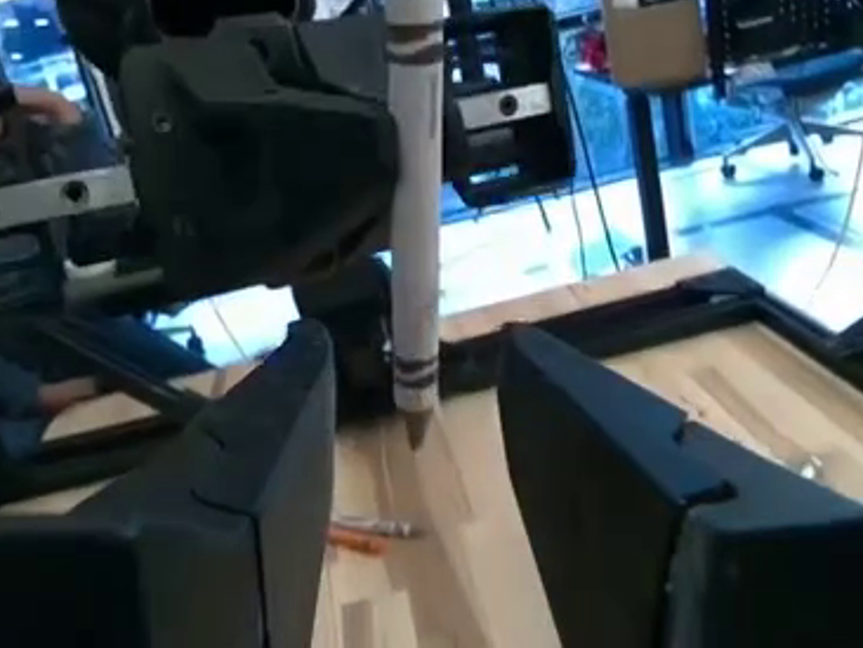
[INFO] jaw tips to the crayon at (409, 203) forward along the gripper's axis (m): 0.031
